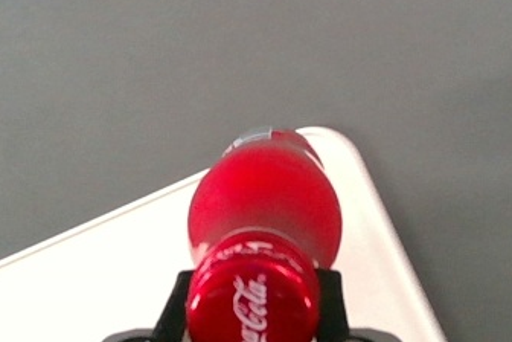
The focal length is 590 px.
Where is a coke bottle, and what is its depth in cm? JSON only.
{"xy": [240, 280], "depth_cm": 12.4}
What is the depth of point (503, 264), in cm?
42.4
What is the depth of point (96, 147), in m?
0.45
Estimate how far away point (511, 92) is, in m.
0.41
